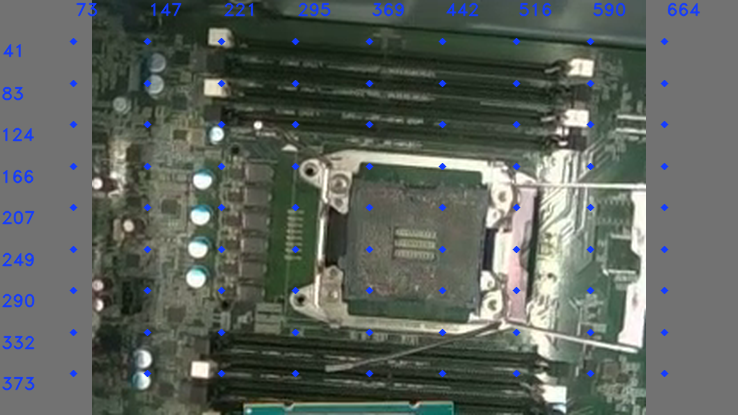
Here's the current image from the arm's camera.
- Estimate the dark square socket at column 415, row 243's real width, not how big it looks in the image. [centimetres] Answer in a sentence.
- A gripper closing on the dark square socket at column 415, row 243 needs an opening of about 5.9 centimetres.
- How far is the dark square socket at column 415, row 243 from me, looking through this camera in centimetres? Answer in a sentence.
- The range from the camera to the dark square socket at column 415, row 243 is 30.5 centimetres.
